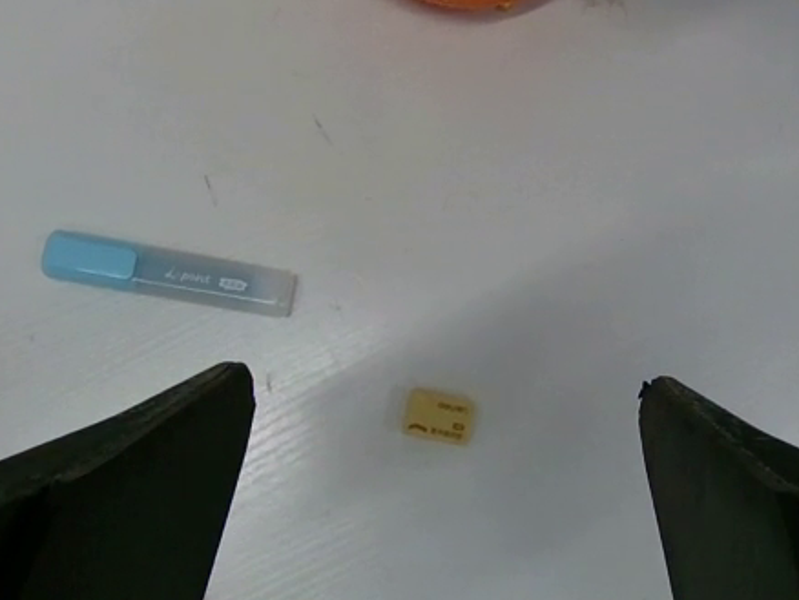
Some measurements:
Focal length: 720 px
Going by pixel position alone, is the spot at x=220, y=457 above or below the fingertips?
Below.

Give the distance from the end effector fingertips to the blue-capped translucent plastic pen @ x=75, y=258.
0.261 m.

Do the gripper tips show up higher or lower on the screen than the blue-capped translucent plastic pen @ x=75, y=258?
Lower.

